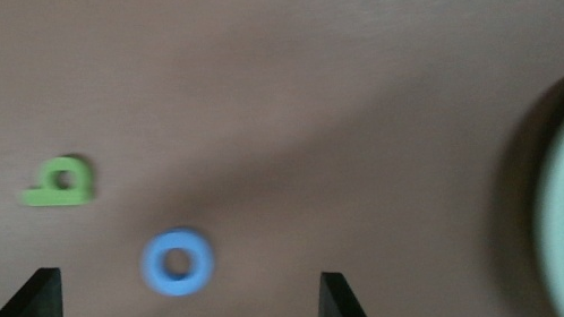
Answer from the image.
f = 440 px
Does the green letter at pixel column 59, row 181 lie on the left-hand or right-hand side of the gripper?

Left, that's it.

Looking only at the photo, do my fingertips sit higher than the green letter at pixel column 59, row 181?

No.

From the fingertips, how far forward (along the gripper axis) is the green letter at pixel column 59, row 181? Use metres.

0.060 metres more.

